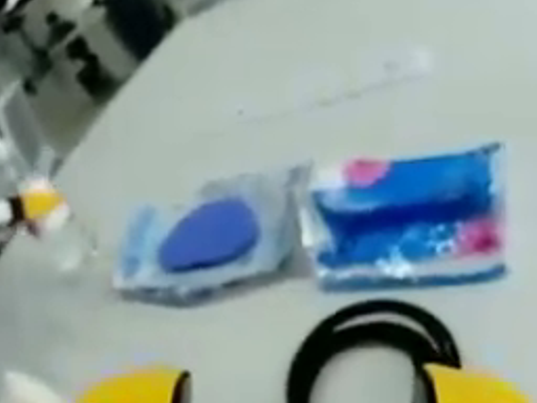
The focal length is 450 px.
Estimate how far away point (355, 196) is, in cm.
30.2
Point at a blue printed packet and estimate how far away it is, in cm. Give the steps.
Pixel: (412, 219)
Endpoints: (303, 233), (504, 210)
Size in the image = sqrt((504 - 303)^2 + (233 - 210)^2) = 202 px
Real size ≈ 13.5 cm
Depth = focal length * real size / size in the image = 450 * 13.5 / 202 = 30.1 cm
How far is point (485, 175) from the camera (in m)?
0.248
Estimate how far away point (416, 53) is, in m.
0.446
